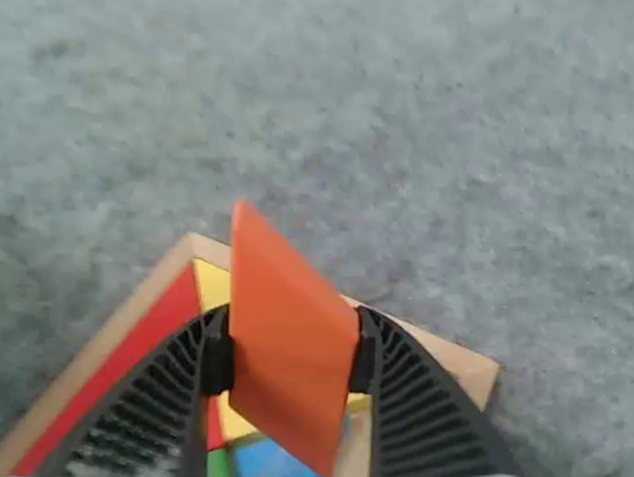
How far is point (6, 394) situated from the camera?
0.635ft

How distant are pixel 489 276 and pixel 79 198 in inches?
7.12

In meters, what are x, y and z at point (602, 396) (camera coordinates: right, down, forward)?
(0.090, 0.050, 0.181)

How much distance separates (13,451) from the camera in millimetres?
170

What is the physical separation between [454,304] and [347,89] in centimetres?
14.3

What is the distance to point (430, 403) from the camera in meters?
0.10

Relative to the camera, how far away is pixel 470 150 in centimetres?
26.0

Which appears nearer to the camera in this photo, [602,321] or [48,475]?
[48,475]

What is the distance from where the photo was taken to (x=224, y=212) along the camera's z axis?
0.24 m

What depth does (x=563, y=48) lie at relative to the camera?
1.034 ft

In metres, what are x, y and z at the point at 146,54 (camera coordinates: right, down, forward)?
(-0.100, -0.108, 0.327)

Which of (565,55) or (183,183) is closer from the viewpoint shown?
(183,183)

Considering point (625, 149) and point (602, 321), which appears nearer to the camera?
point (602, 321)

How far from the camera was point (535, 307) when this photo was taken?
203 mm

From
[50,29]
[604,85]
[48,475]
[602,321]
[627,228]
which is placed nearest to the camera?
[48,475]

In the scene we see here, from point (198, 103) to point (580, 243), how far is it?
19.6 cm

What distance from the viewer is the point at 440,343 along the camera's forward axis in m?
0.19

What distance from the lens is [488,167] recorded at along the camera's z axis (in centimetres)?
25.2

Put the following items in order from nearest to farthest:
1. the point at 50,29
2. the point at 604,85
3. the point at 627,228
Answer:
the point at 627,228
the point at 604,85
the point at 50,29

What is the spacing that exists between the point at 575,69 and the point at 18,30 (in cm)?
33.2

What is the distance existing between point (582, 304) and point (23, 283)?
21.4cm

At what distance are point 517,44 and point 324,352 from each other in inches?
10.58

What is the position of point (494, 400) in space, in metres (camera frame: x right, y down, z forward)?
(0.057, 0.051, 0.182)
